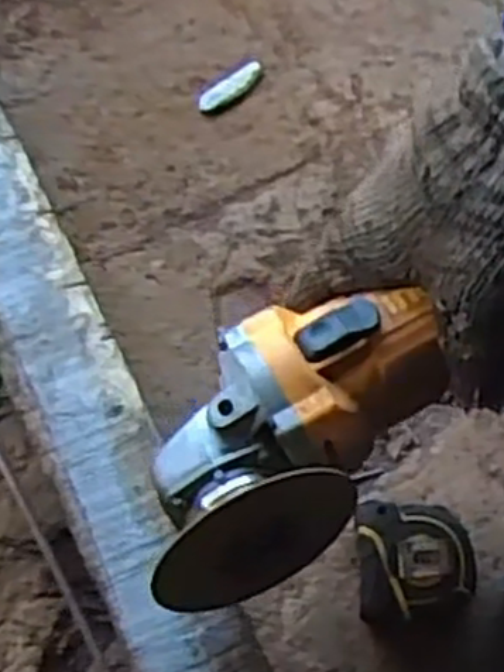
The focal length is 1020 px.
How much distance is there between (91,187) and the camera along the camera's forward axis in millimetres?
629

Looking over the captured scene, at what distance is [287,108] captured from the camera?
66.0 cm

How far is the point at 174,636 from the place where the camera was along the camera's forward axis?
44.3cm

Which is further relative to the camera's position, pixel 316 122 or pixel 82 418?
pixel 316 122

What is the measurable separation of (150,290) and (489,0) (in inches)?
12.09

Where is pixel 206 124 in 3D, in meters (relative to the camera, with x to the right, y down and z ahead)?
(-0.027, -0.127, 0.655)

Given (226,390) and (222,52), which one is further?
(222,52)

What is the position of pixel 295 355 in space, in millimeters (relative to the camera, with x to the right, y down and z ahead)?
(18, 8, 412)

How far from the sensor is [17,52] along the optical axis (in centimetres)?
68.3

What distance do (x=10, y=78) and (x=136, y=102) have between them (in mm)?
80

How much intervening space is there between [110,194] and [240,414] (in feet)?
0.852

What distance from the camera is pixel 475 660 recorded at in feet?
1.534

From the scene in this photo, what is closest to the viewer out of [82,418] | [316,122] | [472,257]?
[472,257]

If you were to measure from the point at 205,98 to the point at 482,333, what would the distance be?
325mm

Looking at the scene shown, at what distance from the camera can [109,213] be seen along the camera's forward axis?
0.619 meters

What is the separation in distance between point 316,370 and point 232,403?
37mm

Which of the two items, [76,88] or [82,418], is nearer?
[82,418]

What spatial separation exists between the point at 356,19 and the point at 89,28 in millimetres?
171

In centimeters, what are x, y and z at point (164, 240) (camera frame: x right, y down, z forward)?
(-5.0, -5.4, 61.3)

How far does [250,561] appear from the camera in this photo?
416mm

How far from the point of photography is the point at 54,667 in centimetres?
49.2

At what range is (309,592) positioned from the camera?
0.500 meters

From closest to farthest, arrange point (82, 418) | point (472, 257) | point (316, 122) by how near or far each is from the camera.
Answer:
point (472, 257)
point (82, 418)
point (316, 122)
